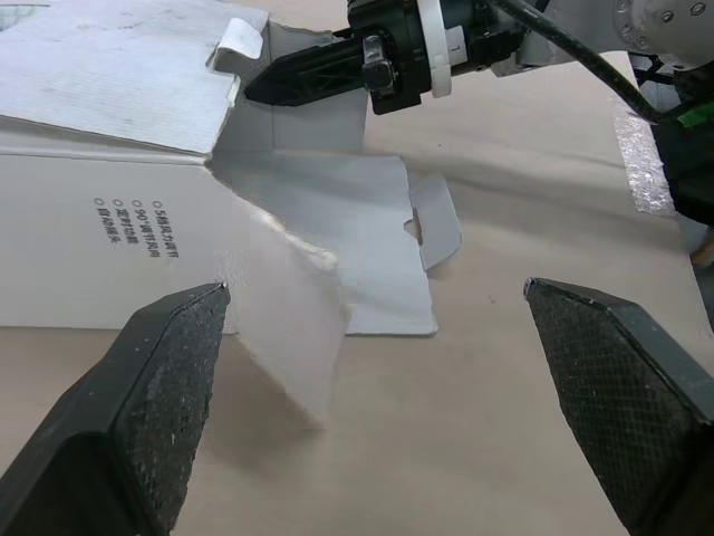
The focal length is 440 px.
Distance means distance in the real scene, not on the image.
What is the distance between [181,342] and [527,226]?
0.220 m

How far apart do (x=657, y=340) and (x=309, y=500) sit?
0.361ft

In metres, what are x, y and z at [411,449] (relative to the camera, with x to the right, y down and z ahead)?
(0.018, 0.063, 0.149)

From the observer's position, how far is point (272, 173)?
0.881 ft

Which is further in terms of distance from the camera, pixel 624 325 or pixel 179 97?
pixel 179 97

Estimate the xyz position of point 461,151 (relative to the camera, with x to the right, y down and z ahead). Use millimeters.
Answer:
(73, -81, 310)

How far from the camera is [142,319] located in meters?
0.073

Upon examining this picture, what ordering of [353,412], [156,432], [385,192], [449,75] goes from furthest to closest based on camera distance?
[385,192]
[449,75]
[353,412]
[156,432]

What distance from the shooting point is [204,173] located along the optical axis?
0.419ft

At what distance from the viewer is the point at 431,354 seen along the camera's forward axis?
180 millimetres

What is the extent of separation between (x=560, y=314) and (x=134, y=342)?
0.078 m

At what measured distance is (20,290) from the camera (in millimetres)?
159

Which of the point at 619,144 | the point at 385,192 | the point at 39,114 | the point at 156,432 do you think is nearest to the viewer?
the point at 156,432

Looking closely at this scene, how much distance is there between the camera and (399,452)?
148 millimetres

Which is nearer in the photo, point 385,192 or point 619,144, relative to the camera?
point 385,192

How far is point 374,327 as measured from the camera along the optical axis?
0.613ft

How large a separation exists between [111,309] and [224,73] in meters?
0.101

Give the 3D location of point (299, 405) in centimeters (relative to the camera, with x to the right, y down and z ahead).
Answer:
(-2.1, 5.0, 15.6)

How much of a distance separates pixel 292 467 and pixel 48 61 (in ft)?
0.526

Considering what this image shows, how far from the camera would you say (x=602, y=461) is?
7.3 centimetres

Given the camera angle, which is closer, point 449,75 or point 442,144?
point 449,75

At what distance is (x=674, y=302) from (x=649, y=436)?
7.62 inches

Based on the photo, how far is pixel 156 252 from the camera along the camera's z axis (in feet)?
0.481
